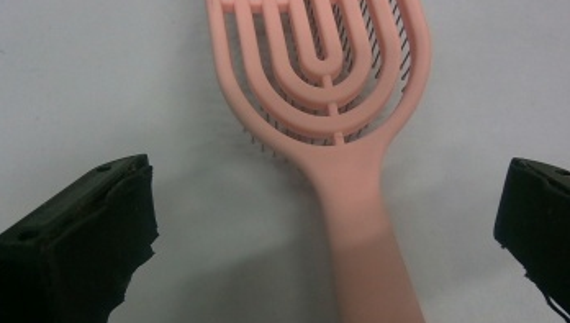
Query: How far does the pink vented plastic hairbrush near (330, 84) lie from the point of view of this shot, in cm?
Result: 11.8 cm
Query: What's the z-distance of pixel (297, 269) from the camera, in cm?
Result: 13.2 cm
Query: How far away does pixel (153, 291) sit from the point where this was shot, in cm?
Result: 13.1 cm
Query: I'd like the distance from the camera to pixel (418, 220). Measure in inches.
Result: 5.3 in
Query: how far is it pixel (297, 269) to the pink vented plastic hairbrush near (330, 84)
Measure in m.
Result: 0.068 m
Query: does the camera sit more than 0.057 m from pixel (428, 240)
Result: yes
